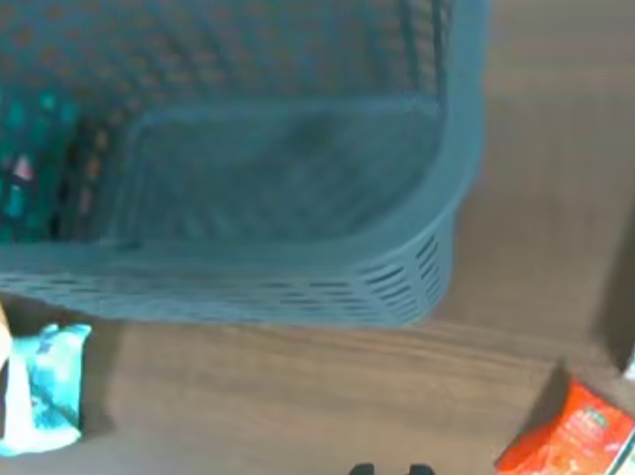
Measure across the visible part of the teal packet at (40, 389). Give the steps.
Real size ≈ 11.1 cm
Endpoints: (35, 451), (46, 327)
Apparent size = √((46 - 35)² + (451 - 327)²) = 124 px
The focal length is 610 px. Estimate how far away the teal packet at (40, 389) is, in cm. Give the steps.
Depth = focal length × real size / apparent size = 610 × 11.1 / 124 = 54.6 cm
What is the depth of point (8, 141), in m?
0.500
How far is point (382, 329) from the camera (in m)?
0.542
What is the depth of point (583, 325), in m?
0.510
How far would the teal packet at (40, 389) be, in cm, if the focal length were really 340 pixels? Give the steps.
Depth = focal length × real size / apparent size = 340 × 11.1 / 124 = 30.4 cm
